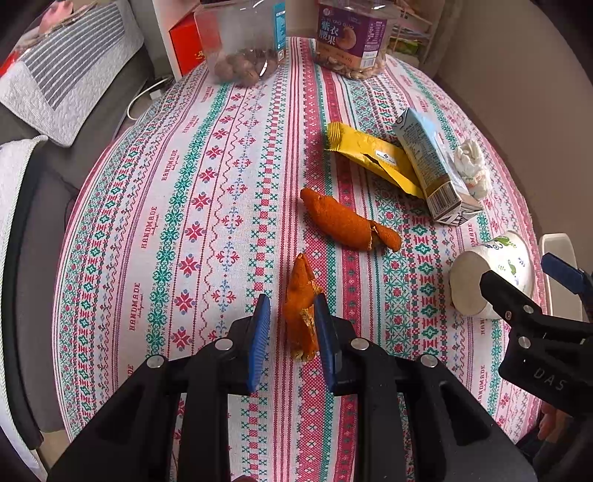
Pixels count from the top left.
Relative to the camera, the curled orange peel strip located at x=302, y=308 sits at a depth of 13.6 cm.
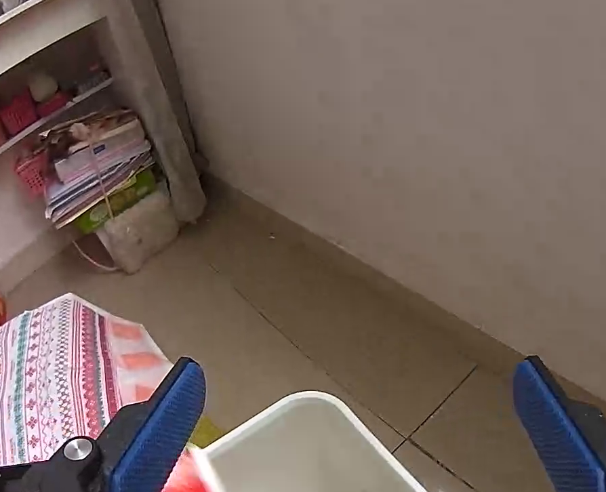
Relative to the camera, the surface at x=245, y=112 sits at a depth of 78.5 cm.
